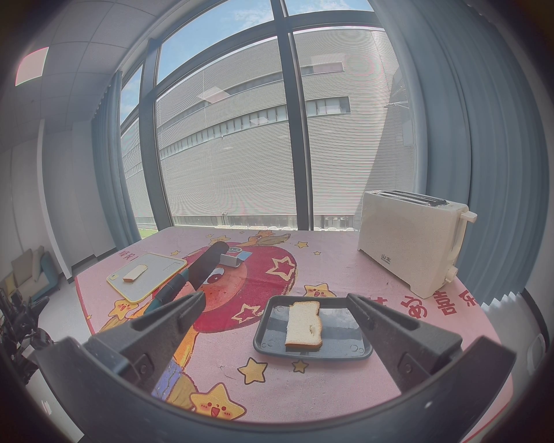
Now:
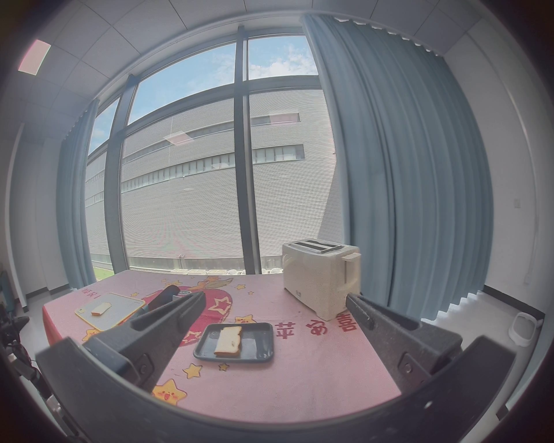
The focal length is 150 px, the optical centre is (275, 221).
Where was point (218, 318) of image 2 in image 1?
[281, 286]
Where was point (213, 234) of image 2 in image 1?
[260, 188]
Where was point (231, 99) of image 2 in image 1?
[273, 40]
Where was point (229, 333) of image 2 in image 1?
[304, 312]
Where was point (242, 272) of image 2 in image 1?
[293, 229]
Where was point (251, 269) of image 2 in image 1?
[305, 226]
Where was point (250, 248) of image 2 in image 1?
[304, 204]
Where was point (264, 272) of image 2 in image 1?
[317, 230]
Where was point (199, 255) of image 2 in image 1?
[246, 211]
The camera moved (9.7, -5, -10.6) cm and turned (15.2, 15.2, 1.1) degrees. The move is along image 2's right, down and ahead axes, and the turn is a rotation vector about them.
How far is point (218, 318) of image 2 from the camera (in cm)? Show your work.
Same point in image 1: (281, 286)
Lens distortion: too large to triangulate
Depth by eye ~ 34.4 cm
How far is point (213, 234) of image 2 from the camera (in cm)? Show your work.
Same point in image 1: (260, 188)
Lens distortion: small
Without the rotation = (260, 188) rotated by (-15.2, -15.2, -1.1) degrees = (218, 228)
Parallax in y = 228 - 234 = -6 px, too small to triangulate
Depth by eye ~ 101.7 cm
